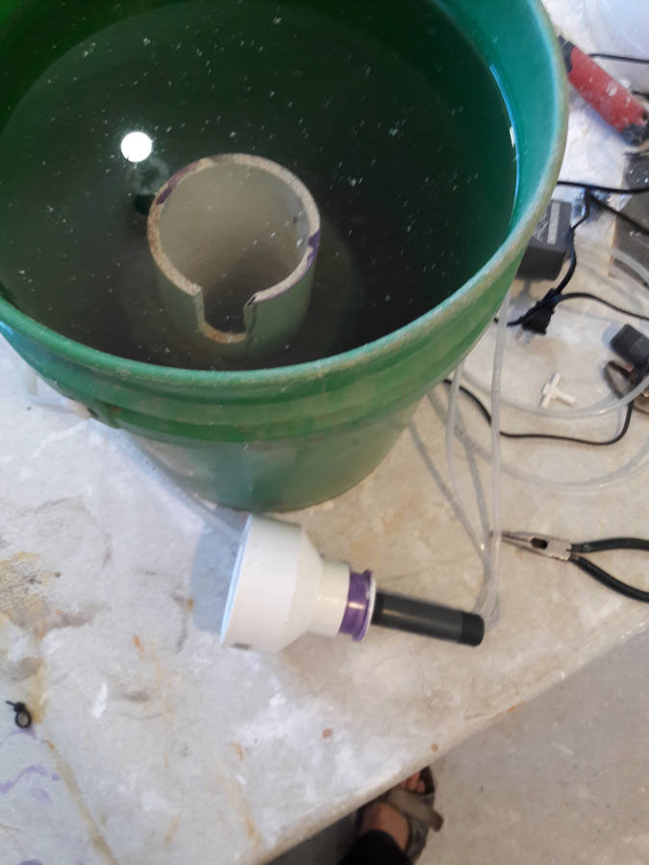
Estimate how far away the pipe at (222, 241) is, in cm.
42.2
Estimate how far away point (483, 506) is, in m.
0.539
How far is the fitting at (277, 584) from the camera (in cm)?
56.5
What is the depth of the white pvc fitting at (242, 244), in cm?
42.2
